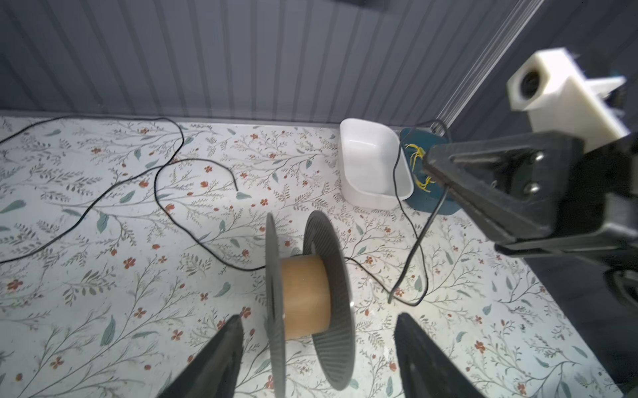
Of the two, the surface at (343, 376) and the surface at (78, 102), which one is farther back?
surface at (78, 102)
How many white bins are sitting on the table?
Just one
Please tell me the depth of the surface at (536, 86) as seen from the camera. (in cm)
17.4
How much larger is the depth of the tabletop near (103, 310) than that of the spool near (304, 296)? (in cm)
7.8
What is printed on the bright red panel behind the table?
The panel is grey, with no printing visible, only vertical lines.
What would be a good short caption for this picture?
Robot arm holding a black cable over a flowery table
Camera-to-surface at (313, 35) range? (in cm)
51.1
